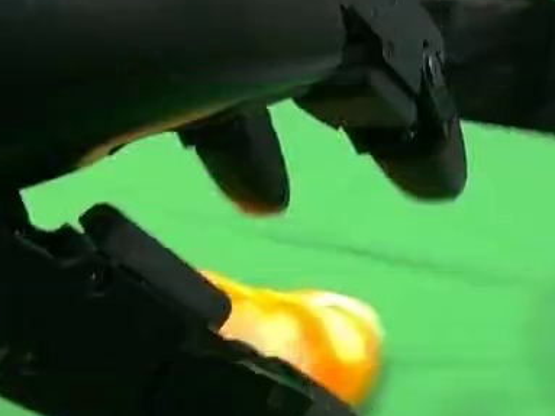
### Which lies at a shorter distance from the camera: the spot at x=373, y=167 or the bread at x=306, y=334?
The bread at x=306, y=334 is in front.

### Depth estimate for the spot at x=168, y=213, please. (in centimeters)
The spot at x=168, y=213 sits about 40.9 centimeters away.

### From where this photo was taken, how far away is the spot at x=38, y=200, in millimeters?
It's roughly 446 millimeters from the lens.

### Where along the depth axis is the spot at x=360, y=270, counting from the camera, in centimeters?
Around 32.5 centimeters.

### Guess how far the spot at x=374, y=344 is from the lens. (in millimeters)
Somewhere near 229 millimeters.

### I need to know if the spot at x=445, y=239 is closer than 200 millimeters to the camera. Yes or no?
no

